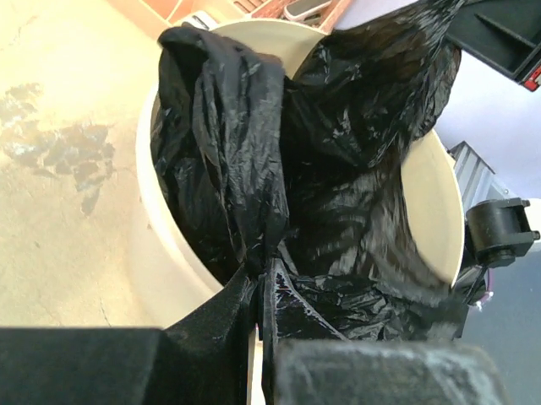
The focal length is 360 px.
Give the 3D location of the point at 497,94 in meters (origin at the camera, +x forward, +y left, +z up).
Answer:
(0.665, -0.428, 0.203)

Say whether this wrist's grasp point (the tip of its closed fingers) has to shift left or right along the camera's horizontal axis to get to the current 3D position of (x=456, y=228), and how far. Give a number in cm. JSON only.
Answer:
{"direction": "right", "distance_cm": 14.8}

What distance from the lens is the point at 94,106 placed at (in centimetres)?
44.6

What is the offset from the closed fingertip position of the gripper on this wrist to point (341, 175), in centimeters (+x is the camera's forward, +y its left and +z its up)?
(13.1, -5.7, 4.8)

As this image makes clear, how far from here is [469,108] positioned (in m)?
0.71

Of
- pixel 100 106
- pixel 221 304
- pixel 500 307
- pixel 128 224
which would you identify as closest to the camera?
pixel 221 304

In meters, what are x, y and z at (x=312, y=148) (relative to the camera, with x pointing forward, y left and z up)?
(0.276, -0.032, 0.041)

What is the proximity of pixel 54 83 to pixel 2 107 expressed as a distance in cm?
6.3

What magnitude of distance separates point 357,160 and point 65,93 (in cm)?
36.4

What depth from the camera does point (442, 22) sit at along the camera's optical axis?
0.24 m

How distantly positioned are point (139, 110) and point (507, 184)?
0.75m

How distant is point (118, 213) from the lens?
408 mm

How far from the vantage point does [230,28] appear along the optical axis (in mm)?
250

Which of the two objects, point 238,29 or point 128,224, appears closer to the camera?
point 238,29

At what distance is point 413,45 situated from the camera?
0.793 feet

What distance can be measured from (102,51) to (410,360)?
550 millimetres

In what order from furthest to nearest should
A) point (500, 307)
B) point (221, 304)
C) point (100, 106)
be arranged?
point (500, 307) → point (100, 106) → point (221, 304)

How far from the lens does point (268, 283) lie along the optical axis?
115 mm

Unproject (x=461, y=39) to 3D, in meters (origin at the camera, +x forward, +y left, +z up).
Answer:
(0.264, -0.143, 0.122)

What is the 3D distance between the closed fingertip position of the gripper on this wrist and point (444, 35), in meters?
0.21

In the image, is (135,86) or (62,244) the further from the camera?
(135,86)

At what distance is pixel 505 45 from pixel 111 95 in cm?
42.4

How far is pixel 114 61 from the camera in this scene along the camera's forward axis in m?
0.48

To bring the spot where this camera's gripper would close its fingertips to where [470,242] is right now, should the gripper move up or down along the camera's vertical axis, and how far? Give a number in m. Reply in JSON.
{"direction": "down", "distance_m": 0.032}

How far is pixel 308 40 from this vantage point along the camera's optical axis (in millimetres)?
282

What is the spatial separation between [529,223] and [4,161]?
62.4 centimetres
